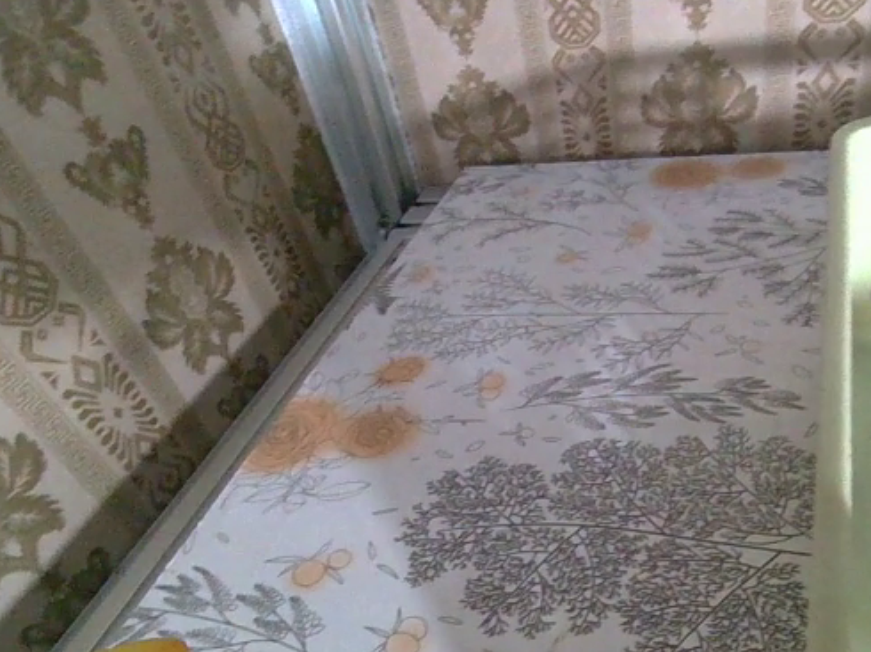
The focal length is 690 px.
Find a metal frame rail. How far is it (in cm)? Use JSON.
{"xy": [343, 95], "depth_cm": 44.3}
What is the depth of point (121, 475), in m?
0.325
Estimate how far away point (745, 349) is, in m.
0.279
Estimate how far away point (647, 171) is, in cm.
41.1
